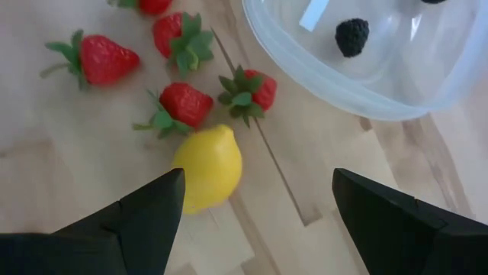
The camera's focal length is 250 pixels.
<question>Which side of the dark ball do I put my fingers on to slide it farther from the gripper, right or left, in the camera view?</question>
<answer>Left.</answer>
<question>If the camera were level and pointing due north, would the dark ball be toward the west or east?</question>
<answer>East.</answer>
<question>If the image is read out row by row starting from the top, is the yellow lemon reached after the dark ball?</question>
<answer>Yes.</answer>
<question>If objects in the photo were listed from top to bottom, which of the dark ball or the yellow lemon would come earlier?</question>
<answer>The dark ball.</answer>
